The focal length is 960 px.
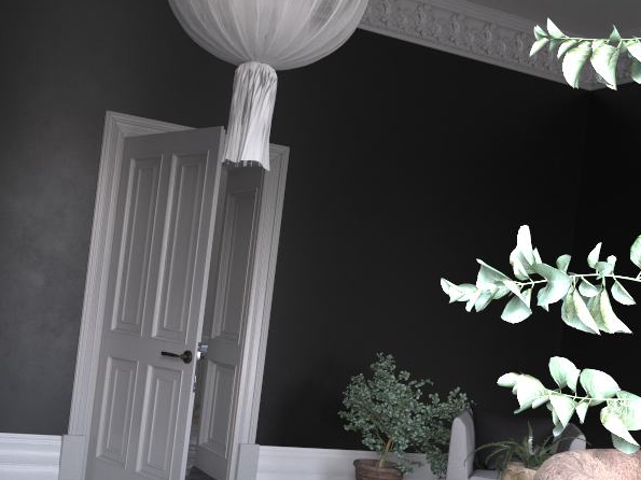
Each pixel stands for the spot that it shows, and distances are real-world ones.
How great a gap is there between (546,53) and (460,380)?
2816mm

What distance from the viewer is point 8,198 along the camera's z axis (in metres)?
6.10

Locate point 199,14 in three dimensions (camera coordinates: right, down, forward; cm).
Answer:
(-44, -81, 348)

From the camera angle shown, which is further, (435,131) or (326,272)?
(435,131)

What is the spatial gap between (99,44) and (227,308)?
219cm

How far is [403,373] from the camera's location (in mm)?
6906

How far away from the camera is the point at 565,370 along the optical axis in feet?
2.09

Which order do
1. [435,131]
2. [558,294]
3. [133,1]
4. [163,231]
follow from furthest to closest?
[435,131] > [133,1] > [163,231] > [558,294]

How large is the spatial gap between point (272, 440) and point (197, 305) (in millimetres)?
1773

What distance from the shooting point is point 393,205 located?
751 centimetres

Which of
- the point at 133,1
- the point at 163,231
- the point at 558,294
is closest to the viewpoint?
the point at 558,294

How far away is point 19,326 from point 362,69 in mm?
3203

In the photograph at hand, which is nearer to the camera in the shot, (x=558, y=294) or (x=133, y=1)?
(x=558, y=294)

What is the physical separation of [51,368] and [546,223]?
14.2 feet

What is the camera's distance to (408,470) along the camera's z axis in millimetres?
6395

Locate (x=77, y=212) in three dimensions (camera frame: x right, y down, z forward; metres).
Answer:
(-1.62, -0.18, 6.31)

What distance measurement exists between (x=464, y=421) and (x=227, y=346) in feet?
6.53

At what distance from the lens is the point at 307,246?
7144 mm

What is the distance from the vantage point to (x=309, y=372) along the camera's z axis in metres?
7.14

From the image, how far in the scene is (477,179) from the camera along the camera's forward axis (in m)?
7.91

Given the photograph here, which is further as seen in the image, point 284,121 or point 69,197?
point 284,121

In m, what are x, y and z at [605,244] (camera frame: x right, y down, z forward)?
(2.34, 0.05, 8.05)

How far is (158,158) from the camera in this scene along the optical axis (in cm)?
618
